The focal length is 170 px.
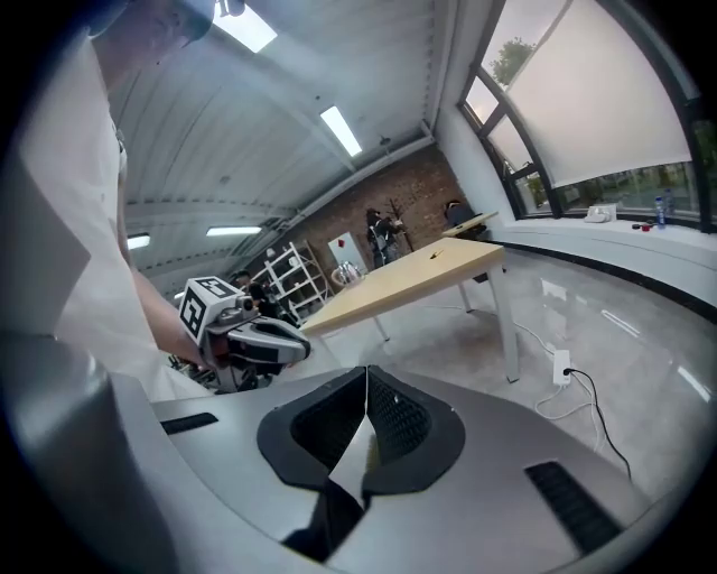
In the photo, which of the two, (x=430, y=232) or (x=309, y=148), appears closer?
(x=309, y=148)

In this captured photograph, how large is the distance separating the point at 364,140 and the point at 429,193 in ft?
5.423

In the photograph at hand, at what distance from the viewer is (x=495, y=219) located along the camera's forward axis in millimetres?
2367

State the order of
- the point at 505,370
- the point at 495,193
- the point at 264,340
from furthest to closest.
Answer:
the point at 495,193
the point at 505,370
the point at 264,340

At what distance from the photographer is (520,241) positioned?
1.896 m

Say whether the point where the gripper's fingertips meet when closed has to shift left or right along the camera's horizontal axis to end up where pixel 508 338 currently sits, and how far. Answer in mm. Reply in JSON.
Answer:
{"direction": "right", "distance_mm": 620}

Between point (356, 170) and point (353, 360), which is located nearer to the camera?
point (353, 360)

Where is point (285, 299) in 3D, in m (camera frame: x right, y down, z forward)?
(-1.981, 0.314, 3.902)

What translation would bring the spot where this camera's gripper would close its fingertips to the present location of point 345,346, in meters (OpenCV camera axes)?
(-0.249, 0.696, 1.932)

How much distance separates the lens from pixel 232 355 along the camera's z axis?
0.180 m

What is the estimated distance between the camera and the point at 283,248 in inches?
148.92

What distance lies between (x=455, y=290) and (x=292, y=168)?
309.6cm

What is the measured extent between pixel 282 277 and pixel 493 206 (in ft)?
14.494

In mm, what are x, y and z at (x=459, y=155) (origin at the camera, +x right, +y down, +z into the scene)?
(1671, -2352, 2338)

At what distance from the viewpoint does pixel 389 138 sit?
214.6 cm

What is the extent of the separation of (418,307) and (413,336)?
62.8 centimetres

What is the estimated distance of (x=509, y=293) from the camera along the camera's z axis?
4.336ft

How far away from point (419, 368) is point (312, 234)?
381.7 cm

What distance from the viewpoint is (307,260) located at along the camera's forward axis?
3.840 metres

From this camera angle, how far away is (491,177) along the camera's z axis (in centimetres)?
197.7

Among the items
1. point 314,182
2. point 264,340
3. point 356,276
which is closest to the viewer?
point 264,340

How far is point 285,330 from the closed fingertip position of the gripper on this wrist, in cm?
15.9

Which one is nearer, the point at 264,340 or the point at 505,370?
the point at 264,340

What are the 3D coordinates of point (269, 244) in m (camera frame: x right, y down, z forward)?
(-2.651, -1.156, 4.206)

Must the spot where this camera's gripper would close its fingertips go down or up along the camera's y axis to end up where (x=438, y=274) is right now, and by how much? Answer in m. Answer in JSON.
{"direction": "up", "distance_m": 0.099}

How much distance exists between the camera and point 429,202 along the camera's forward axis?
320.4 cm

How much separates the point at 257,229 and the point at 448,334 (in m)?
3.614
